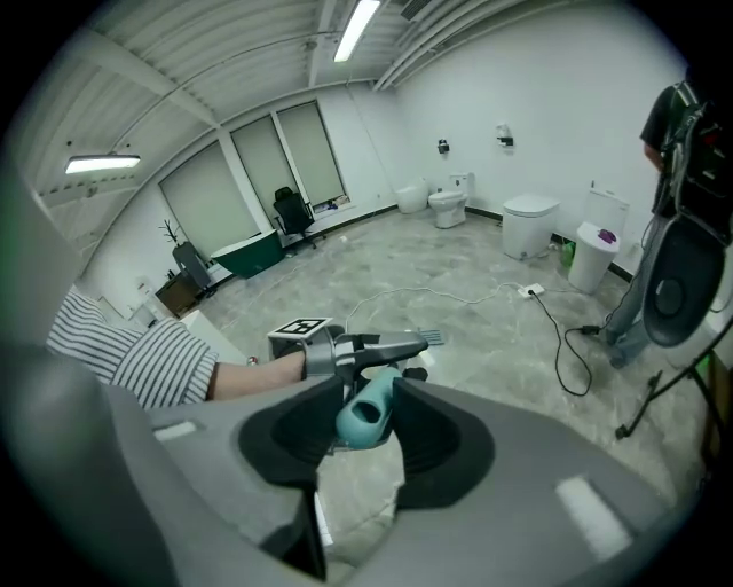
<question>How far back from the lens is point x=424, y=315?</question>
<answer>1.14 m.</answer>
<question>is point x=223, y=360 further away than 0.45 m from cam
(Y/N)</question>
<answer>Y.</answer>
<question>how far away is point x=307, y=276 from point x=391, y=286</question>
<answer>1.14 m.</answer>
